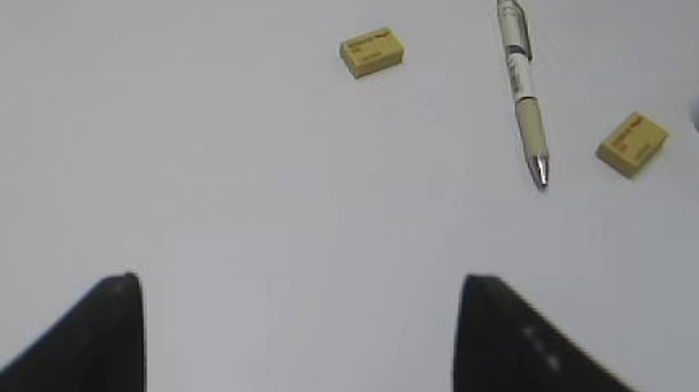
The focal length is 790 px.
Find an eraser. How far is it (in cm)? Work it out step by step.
Position in the image: (632, 144)
Edge pixels: (616, 129), (648, 160)
Size in pixels = sqrt((648 - 616)^2 + (160 - 129)^2) = 45 px
Actual size: about 2.2 cm
Distance from the camera = focal length * actual size / size in pixels = 790 * 2.2 / 45 = 38.6 cm
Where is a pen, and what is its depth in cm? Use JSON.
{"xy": [510, 12], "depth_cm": 47.9}
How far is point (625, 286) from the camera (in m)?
0.375
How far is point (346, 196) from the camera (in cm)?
40.6
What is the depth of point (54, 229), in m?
0.395
